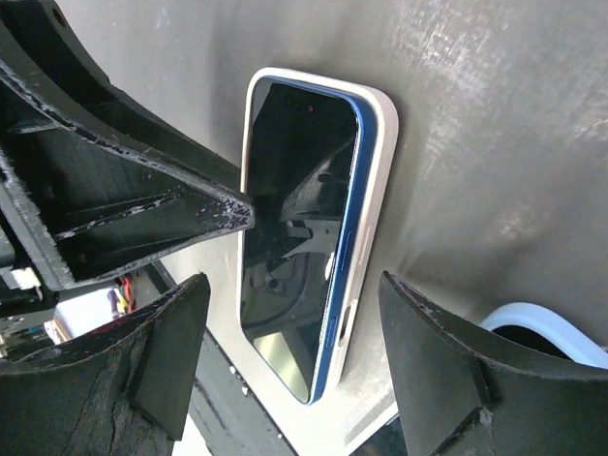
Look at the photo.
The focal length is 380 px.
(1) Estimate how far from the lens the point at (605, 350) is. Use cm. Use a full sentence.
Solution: In this image, the depth of the point at (605, 350) is roughly 10.8 centimetres.
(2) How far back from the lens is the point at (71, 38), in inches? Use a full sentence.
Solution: From the viewpoint of this photo, the point at (71, 38) is 6.5 inches away.
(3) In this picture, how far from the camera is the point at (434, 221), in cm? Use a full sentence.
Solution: The camera is separated from the point at (434, 221) by 13.6 centimetres.
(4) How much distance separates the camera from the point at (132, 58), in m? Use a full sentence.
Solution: Measured from the camera, the point at (132, 58) is 0.267 metres away.
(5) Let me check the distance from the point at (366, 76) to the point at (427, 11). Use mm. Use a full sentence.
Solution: The point at (427, 11) lies at a distance from the point at (366, 76) of about 29 millimetres.
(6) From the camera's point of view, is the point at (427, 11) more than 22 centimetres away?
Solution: no
